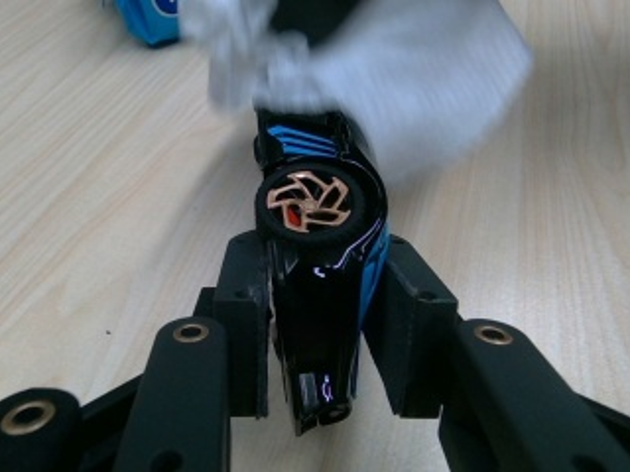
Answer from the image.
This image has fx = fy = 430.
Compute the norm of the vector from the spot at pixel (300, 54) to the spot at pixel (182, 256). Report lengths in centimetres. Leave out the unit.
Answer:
9
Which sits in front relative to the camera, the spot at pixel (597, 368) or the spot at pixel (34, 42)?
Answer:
spot at pixel (597, 368)
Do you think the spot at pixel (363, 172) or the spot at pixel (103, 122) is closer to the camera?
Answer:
spot at pixel (363, 172)
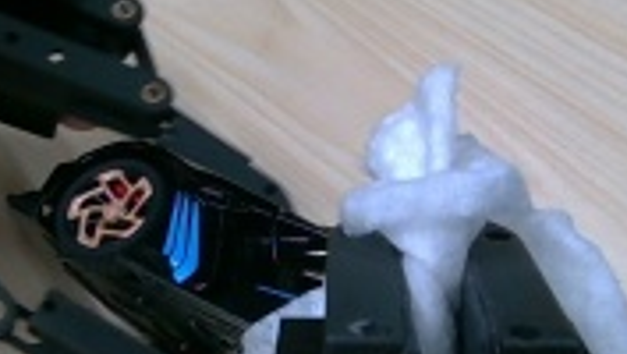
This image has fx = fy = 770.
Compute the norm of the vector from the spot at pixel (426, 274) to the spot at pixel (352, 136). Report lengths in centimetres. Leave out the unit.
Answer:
15
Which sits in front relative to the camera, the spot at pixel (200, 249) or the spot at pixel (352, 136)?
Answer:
spot at pixel (200, 249)
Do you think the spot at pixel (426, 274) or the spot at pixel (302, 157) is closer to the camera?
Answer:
spot at pixel (426, 274)
